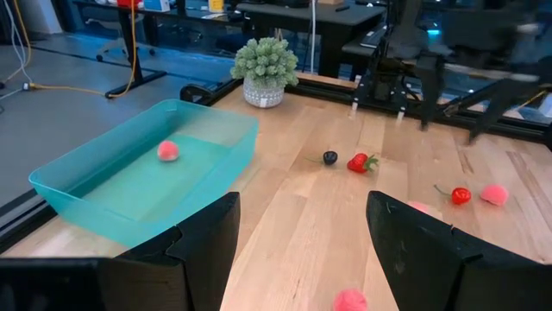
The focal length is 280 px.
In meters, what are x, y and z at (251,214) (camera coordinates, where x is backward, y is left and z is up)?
(-0.376, 0.036, -0.076)

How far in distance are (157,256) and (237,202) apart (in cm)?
4.6

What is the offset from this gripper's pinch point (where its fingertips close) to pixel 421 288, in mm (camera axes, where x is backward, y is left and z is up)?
(39, -26, -14)

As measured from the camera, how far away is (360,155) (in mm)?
467

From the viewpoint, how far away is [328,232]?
359mm

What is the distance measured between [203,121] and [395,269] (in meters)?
0.47

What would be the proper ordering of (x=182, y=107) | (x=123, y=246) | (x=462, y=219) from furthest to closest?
1. (x=182, y=107)
2. (x=462, y=219)
3. (x=123, y=246)

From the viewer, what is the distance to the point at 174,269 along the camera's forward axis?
0.191 ft

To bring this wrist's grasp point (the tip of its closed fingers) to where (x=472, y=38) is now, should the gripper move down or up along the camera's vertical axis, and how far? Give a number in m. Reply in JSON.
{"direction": "up", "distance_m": 0.137}

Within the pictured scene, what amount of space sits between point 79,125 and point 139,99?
652mm

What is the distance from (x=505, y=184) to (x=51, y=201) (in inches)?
26.31

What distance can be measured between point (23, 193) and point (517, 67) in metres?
2.36

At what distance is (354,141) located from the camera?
0.55 meters

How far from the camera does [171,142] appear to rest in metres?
0.46

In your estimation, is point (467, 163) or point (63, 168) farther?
point (467, 163)

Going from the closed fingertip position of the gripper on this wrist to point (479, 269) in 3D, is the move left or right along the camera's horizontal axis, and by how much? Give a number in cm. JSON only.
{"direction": "right", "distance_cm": 2.9}

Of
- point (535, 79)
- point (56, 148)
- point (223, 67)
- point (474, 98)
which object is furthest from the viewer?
point (223, 67)

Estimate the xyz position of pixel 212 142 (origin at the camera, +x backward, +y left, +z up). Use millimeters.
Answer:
(-515, 121, 28)

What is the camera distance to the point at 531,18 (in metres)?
0.24

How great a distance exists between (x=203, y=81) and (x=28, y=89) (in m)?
1.85

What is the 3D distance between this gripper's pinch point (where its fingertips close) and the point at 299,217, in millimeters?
277

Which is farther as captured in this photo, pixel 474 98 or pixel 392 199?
pixel 474 98

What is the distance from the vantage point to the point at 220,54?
359.2 centimetres

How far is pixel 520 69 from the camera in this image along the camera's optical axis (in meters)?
0.27

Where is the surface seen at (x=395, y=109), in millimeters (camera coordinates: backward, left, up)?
(-658, -277, 116)

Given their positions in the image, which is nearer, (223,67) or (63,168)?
(63,168)

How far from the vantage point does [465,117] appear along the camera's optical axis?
646mm
